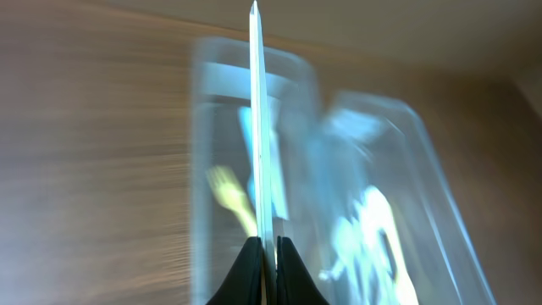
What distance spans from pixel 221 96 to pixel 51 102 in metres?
0.194

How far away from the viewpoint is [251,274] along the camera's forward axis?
0.067 metres

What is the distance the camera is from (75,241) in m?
0.254

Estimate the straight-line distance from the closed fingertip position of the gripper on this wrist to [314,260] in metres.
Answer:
0.261

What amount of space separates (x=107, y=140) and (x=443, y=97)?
0.675m

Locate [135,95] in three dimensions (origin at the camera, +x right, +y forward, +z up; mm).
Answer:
(-172, 344, 73)

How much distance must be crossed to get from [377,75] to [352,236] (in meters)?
0.355

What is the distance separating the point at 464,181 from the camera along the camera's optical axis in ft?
1.689

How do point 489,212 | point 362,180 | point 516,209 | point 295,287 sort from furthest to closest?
point 516,209 → point 489,212 → point 362,180 → point 295,287

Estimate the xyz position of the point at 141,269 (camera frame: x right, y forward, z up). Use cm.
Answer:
(-12.6, 26.3, -11.2)

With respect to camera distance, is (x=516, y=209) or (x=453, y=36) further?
(x=453, y=36)

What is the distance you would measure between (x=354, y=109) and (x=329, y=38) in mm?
238

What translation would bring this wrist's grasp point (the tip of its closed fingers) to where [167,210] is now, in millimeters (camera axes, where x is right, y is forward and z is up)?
(-112, 201, -28)

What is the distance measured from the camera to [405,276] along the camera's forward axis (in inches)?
14.51

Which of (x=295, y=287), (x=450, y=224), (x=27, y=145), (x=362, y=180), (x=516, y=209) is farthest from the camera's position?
(x=516, y=209)

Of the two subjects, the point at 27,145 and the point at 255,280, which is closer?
the point at 255,280

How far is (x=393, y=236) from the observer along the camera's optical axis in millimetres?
390

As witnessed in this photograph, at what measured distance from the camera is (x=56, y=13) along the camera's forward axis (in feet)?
1.167

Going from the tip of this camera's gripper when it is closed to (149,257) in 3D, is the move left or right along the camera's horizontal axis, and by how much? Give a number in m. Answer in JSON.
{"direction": "left", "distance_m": 0.120}

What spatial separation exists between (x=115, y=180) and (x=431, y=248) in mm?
438

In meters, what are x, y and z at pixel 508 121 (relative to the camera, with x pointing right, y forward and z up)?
(0.607, 0.697, 0.082)

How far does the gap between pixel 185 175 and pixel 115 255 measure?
0.345 ft

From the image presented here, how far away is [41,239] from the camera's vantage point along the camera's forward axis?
0.246 m

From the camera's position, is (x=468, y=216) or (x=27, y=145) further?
(x=468, y=216)

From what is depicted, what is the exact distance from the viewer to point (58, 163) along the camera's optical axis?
279 mm

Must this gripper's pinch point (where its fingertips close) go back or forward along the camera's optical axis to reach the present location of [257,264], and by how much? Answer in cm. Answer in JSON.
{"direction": "back", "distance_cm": 2.2}

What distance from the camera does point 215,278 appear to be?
284 mm
